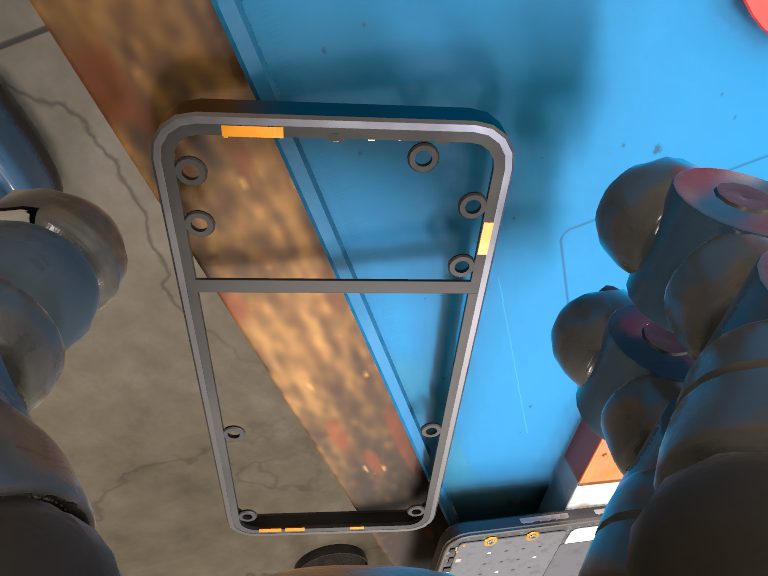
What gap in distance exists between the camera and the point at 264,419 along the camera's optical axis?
4.176 feet

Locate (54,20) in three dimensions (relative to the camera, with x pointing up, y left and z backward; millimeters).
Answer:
(50, 61, -108)

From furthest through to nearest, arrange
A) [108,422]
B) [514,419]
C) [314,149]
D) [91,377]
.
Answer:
1. [108,422]
2. [91,377]
3. [514,419]
4. [314,149]

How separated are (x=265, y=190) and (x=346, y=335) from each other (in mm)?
52

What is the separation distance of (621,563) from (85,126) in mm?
927

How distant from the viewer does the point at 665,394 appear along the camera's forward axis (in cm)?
9.9

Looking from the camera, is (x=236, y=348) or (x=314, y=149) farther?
(x=236, y=348)

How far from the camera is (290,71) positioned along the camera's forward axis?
0.390ft

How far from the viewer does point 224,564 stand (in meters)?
1.581

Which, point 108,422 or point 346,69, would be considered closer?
point 346,69

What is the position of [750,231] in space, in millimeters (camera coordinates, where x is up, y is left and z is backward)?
(8, -52, -82)

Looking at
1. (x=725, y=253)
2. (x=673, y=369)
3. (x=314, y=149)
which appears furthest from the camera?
(x=314, y=149)

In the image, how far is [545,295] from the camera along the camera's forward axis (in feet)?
0.564

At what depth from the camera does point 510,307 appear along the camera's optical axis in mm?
172

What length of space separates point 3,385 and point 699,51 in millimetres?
153

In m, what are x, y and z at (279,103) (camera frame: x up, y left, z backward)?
(0.038, 0.021, -0.118)

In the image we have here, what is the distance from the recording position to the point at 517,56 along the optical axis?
12.7 centimetres

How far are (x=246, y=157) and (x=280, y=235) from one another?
0.87 inches

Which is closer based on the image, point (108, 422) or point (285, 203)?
point (285, 203)

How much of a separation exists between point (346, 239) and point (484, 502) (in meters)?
0.142

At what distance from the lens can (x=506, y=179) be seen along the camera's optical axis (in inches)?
4.97

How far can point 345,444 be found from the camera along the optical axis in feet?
0.652

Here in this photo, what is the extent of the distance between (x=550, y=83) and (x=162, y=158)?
8.7 cm
